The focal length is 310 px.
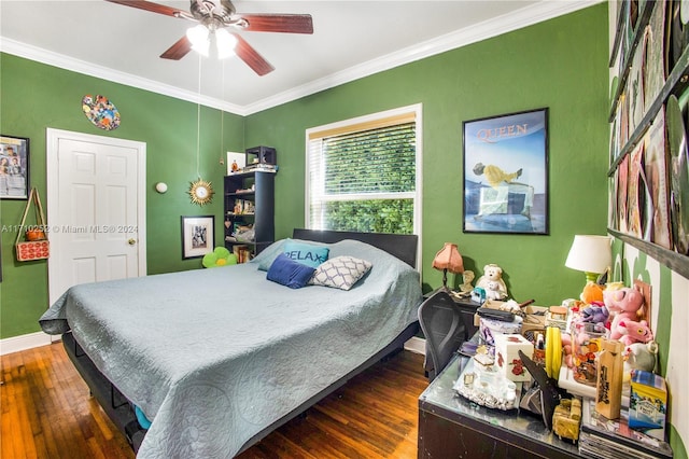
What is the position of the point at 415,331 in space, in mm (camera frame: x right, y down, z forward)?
(632, 912, 2797)

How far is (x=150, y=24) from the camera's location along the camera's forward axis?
101 inches

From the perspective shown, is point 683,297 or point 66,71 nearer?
point 683,297

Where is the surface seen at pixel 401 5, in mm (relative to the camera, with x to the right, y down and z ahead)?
(426, -1682, 2350)

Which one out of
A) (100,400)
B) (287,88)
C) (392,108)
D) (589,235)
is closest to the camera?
(100,400)

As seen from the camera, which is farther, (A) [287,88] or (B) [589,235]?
(A) [287,88]

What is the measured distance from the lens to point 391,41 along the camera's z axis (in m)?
2.85

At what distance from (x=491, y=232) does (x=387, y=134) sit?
1430mm

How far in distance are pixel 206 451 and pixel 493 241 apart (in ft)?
7.82

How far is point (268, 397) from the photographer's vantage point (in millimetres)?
1431

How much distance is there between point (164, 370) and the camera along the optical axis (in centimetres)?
125

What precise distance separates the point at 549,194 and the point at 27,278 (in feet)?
15.6

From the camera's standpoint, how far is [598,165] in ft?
7.09

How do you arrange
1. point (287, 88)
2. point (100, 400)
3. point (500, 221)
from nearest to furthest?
point (100, 400) → point (500, 221) → point (287, 88)

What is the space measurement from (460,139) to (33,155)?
4.07 meters

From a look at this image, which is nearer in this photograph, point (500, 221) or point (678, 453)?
point (678, 453)

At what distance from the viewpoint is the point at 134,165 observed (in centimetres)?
367

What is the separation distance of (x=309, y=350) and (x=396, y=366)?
1357 millimetres

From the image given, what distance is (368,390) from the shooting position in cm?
235

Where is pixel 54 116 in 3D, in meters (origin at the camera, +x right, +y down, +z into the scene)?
(-2.93, -1.14, 3.15)

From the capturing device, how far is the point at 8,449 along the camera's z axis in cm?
173

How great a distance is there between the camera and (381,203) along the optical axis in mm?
3295

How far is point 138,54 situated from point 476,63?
10.5ft
